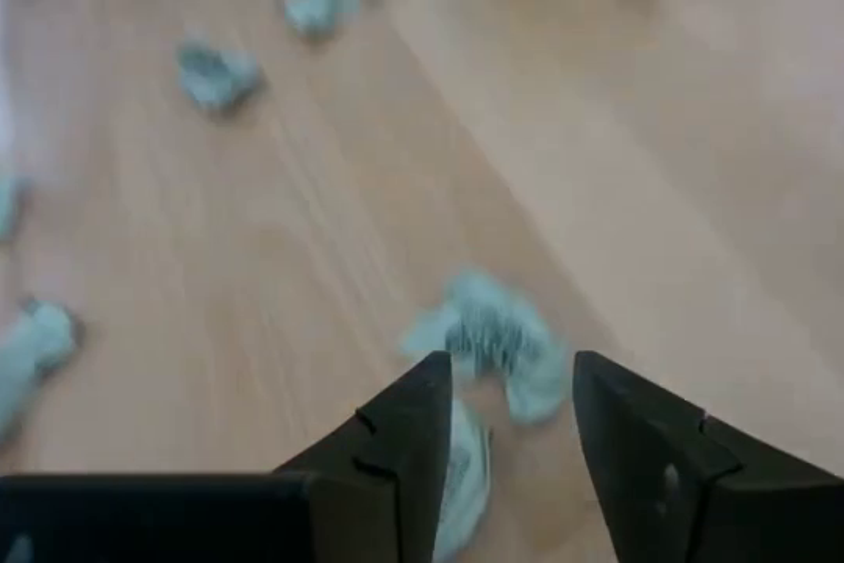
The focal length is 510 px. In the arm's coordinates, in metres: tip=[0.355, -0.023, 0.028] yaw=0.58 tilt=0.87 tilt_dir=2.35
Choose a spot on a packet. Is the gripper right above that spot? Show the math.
Packet: pixel (483, 338)
Where the gripper would land: (530, 413)
Error right in the picture ≈ -0.012 m
Error up in the picture ≈ 0.023 m
Picture right, in the arm's axes = (cos(yaw), sin(yaw)) = (cos(0.58), sin(0.58)) = (0.836, 0.548)
Picture up, in the arm's axes = (-sin(yaw), cos(yaw)) = (-0.548, 0.836)
Move = error right × picture right + error up × picture up = -0.012 × (0.836, 0.548) + 0.023 × (-0.548, 0.836) = (-0.023, 0.013) m
Target = tip + move = (0.355, -0.023) + (-0.023, 0.013) = (0.332, -0.010) m
Distance to move = √((-0.023)² + 0.013²) = 0.026 m
Lined up (within 0.02 m)? 0.026 ≥ 0.02, so no
